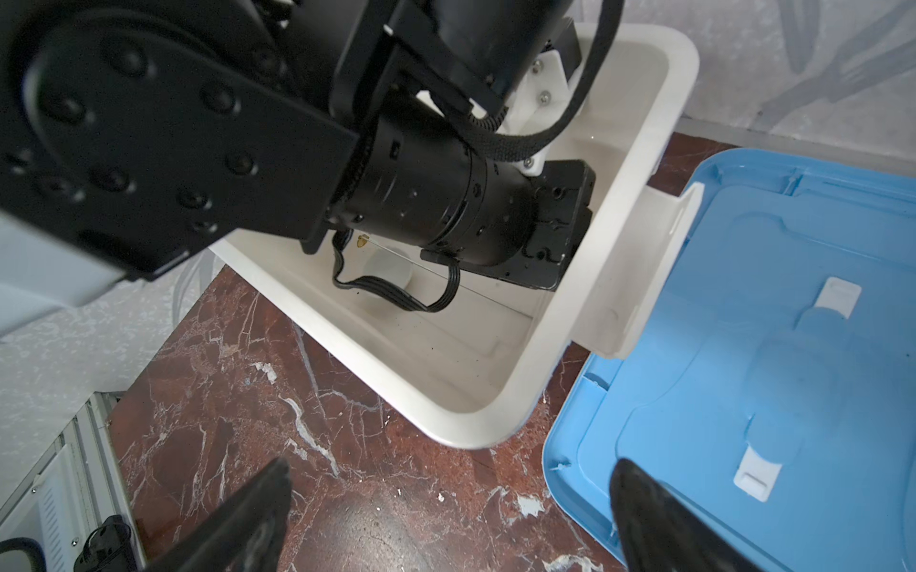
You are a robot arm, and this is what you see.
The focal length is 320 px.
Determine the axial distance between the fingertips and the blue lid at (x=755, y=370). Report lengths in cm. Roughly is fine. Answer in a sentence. In the gripper's forward direction, the gap from the tips to the blue lid at (x=755, y=370) measures 12 centimeters.
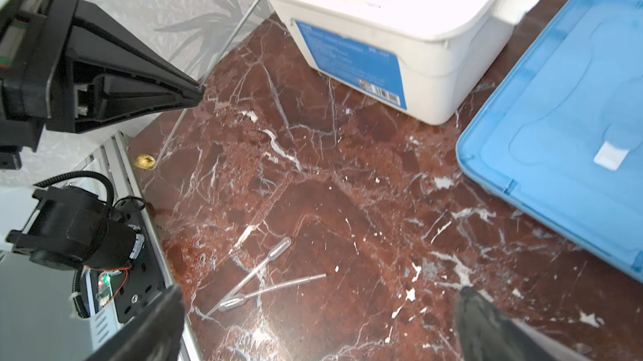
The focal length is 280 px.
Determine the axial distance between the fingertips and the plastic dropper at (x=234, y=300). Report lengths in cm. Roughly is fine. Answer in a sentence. In the gripper's forward direction, the gap from the tips to the plastic dropper at (x=234, y=300) measures 17 centimeters.
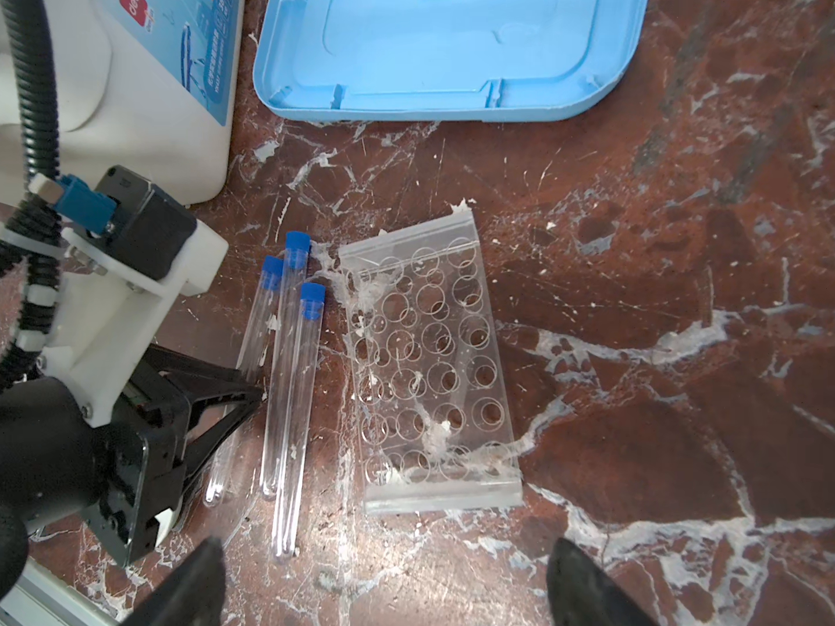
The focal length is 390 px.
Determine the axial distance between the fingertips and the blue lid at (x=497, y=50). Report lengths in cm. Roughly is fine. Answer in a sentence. In the gripper's forward direction, the gap from the tips to the blue lid at (x=497, y=50) measures 22 centimeters.
